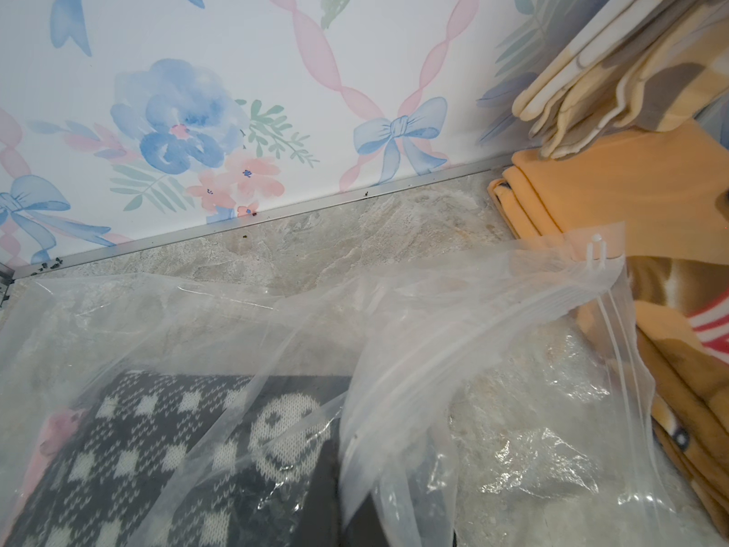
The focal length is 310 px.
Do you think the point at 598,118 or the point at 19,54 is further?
the point at 598,118

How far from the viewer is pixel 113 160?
386 millimetres

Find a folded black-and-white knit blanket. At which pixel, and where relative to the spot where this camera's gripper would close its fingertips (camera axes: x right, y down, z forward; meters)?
[192, 450], offset (-0.126, 0.076, 0.130)

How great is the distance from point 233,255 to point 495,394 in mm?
387

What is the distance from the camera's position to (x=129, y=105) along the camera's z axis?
346 mm

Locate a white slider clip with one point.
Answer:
(595, 251)

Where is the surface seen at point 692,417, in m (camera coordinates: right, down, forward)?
(0.301, 0.125, 0.306)

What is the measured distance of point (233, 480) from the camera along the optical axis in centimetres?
21.2

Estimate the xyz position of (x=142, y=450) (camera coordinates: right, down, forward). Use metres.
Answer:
(-0.176, 0.131, 0.225)

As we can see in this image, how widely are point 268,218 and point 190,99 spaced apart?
184mm

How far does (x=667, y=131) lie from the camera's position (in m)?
0.438

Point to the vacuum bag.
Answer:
(454,322)

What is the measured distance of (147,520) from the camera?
0.199m

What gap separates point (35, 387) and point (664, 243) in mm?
801

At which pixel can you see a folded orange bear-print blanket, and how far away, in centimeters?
(618, 199), 43.3 centimeters

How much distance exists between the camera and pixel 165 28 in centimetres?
30.5

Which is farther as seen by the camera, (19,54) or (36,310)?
(36,310)

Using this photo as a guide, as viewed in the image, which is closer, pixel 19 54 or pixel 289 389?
pixel 289 389

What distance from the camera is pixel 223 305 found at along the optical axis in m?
0.406

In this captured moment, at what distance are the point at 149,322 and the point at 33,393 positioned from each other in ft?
0.509

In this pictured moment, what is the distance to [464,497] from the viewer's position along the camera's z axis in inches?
11.91
